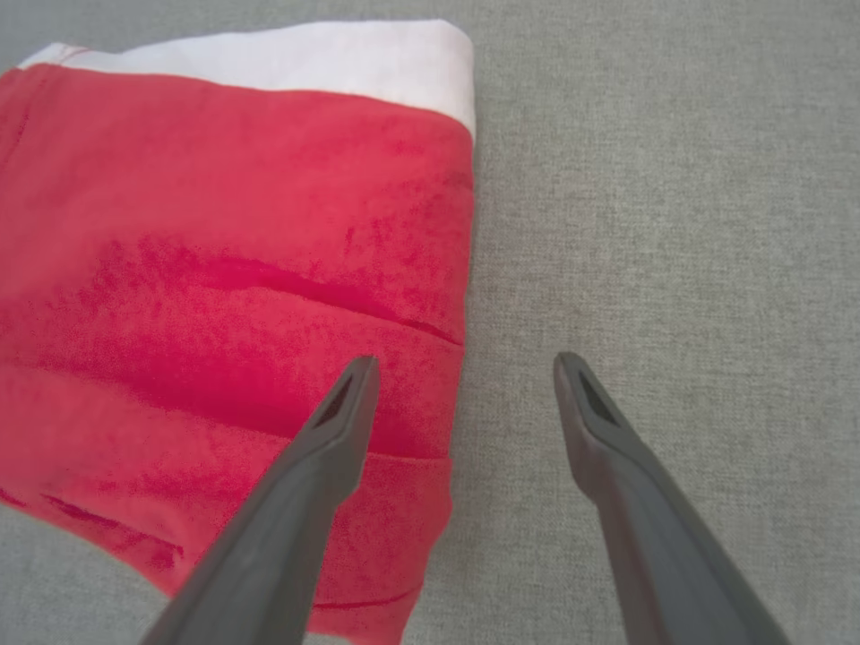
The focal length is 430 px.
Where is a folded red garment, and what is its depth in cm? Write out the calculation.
Position in the image: (193, 268)
Edges: (151, 581), (217, 76)
Size in the image = √((217 - 151)² + (581 - 76)²) = 509 px
Actual size ≈ 16.0 cm
Distance from the camera = focal length × actual size / size in the image = 430 × 16.0 / 509 = 13.5 cm
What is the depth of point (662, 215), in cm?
14.5
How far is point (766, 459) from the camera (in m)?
0.13
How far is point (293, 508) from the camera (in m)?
0.07
